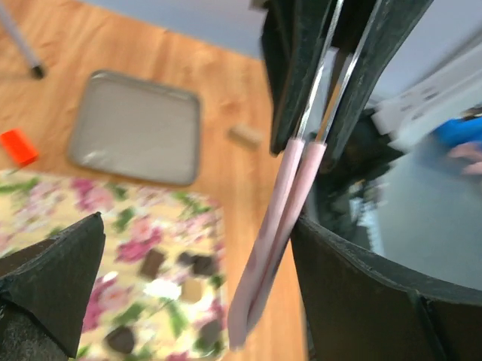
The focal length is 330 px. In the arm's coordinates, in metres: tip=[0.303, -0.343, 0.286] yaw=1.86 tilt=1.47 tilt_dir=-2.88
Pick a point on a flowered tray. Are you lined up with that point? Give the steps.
Flowered tray: pixel (31, 203)
Spot straight below the gripper: (133, 322)
Offset right in the image ≈ -0.139 m
Offset up in the image ≈ 0.126 m
Image right, in the arm's axes = (cos(yaw), sin(yaw)) = (cos(1.86), sin(1.86)) = (-0.285, 0.958)
Image up, in the arm's axes = (-sin(yaw), cos(yaw)) = (-0.958, -0.285)
Move = offset right · image right + offset up · image up = -0.139 · (-0.285, 0.958) + 0.126 · (-0.958, -0.285) = (-0.081, -0.169) m
New position = tip + move = (0.303, -0.343) + (-0.081, -0.169) = (0.222, -0.512) m
Distance to move = √((-0.081)² + (-0.169)²) = 0.187 m
Lined up (within 0.02 m)? 0.187 ≥ 0.02, so no
